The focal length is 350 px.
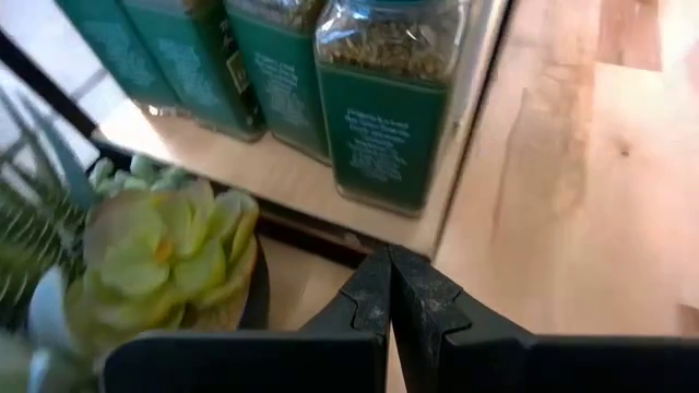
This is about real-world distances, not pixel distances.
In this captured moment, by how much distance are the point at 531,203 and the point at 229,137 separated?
0.176m

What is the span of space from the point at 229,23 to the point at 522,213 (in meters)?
0.179

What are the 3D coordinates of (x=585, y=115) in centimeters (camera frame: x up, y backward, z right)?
(5.8, -24.1, 16.1)

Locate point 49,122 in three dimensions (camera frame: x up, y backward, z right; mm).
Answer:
(29, -132, -114)

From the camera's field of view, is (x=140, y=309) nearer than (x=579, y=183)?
Yes

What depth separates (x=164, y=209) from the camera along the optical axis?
0.130 metres

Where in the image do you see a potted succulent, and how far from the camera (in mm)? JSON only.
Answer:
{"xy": [164, 251], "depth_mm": 120}

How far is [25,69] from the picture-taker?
167 millimetres

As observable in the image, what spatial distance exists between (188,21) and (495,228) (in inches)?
7.08

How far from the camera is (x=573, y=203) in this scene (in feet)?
0.673

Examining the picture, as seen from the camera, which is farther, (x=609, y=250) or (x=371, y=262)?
(x=609, y=250)

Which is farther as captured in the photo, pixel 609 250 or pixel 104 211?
pixel 609 250

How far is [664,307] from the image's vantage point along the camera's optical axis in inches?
6.75

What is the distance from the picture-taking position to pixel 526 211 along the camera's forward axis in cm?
20.5

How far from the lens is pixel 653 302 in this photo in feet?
0.567

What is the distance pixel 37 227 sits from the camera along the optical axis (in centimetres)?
11.3

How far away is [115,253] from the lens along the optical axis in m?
0.118

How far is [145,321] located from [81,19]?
0.466 ft
